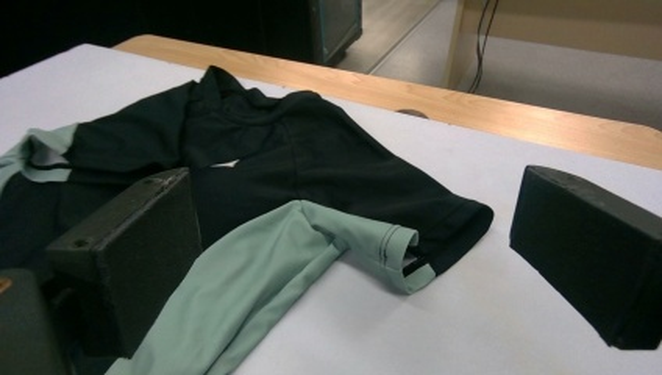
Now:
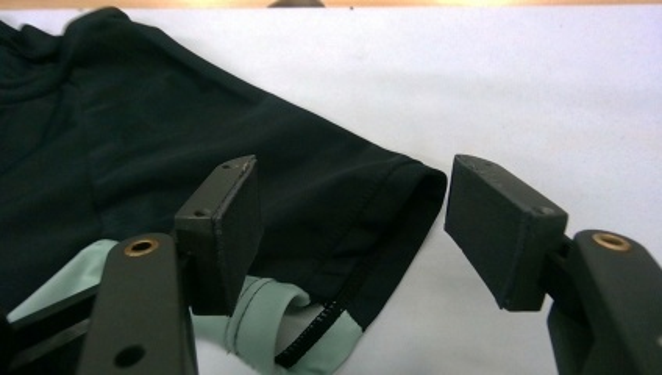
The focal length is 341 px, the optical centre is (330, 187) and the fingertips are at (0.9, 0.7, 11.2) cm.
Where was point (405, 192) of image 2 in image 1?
[471, 213]
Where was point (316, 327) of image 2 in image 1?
[411, 266]
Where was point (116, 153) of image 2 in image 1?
[310, 162]
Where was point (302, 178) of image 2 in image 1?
[412, 198]
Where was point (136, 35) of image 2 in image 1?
[330, 109]
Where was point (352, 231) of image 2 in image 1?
[438, 226]
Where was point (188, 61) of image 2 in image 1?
[354, 128]
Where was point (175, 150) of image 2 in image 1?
[342, 169]
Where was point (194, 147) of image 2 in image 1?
[353, 171]
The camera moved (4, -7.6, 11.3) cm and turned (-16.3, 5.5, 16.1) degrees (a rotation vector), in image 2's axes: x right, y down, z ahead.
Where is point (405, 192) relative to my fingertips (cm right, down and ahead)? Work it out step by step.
Same point in image 1: (471, 213)
Lens distortion: small
Without the rotation = (471, 213) rotated by (16.3, -5.5, -16.1) degrees = (426, 81)
Shift in y = 81 - 192 = -111 px
Pixels from centre = 81 - 187 = -106 px
Depth = (focal length × move down - pixels from centre × move ahead) / shift = (341 × (-7.6) - (-106) × 11.3) / (-111) = (-2591.6 - (-1197.8)) / (-111) = -1393.8 / (-111) = 12.6 cm
Right of the camera = (x - centre x) × depth / focal length = (405 - 330) × 12.6 / 341 = 2.8 cm
Down from the camera = (y - centre y) × depth / focal length = (192 - 187) × 12.6 / 341 = 0.2 cm
Offset = (right, down, depth) - fingertips = (2.8, 0.2, 12.6) - (0.9, 0.7, 11.2) = (1.9, -0.5, 1.4) cm
Would closing now pinch that exact spot? maybe
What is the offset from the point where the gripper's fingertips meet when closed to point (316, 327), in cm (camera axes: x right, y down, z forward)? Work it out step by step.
Same point in image 1: (411, 266)
Lens distortion: small
Without the rotation = (411, 266) rotated by (16.3, -5.5, -16.1) degrees = (381, 148)
Shift in y = 148 - 327 = -179 px
Pixels from centre = 148 - 187 = -39 px
Depth = (focal length × move down - pixels from centre × move ahead) / shift = (341 × (-7.6) - (-39) × 11.3) / (-179) = (-2591.6 - (-440.7)) / (-179) = -2150.9 / (-179) = 12.0 cm
Right of the camera = (x - centre x) × depth / focal length = (316 - 330) × 12.0 / 341 = -0.5 cm
Down from the camera = (y - centre y) × depth / focal length = (327 - 187) × 12.0 / 341 = 4.9 cm
Offset = (right, down, depth) - fingertips = (-0.5, 4.9, 12.0) - (0.9, 0.7, 11.2) = (-1.4, 4.2, 0.8) cm
Would closing now pinch that exact spot? no
